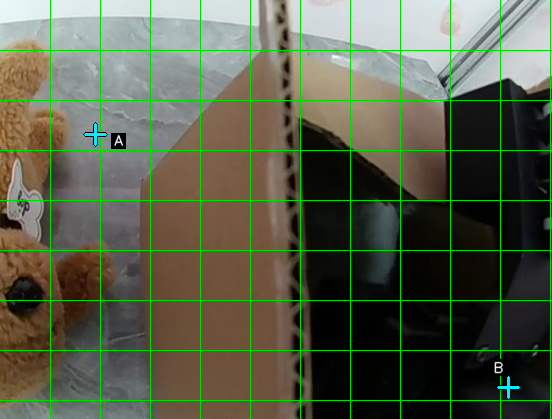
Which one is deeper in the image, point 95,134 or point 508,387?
point 95,134
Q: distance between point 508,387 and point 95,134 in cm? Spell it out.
thirty-seven centimetres
